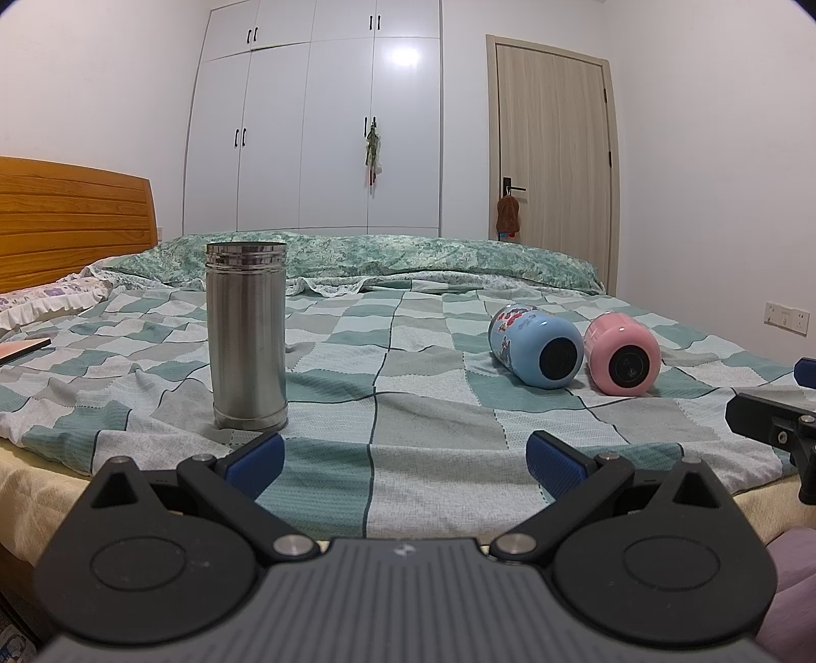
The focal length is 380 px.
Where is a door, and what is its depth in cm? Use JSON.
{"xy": [553, 158], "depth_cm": 213.8}
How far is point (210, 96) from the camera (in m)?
1.983
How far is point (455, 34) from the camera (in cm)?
191.9
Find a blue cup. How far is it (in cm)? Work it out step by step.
Location: (536, 346)
Endpoints: (520, 380), (548, 313)
Apparent size = sqrt((548 - 520)^2 + (380 - 313)^2) = 73 px
Actual size: about 7.5 cm
Distance = focal length * actual size / apparent size = 380 * 7.5 / 73 = 39.0 cm
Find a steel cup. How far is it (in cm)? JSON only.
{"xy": [246, 336], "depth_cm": 26.1}
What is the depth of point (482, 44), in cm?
193.8
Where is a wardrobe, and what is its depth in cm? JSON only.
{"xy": [316, 118], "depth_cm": 206.0}
